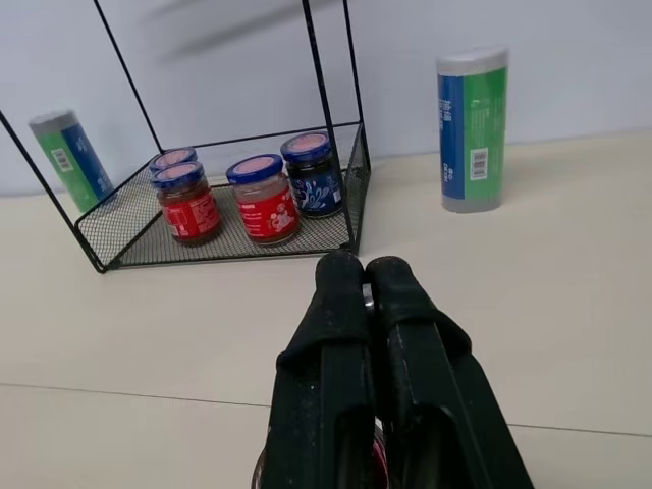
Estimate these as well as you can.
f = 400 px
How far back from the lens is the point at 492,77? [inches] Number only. 12.9
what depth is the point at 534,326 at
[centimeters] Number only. 26.7
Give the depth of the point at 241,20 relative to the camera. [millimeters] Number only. 483
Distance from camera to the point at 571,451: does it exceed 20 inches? no
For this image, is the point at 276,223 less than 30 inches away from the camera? yes
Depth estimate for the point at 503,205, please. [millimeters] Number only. 397
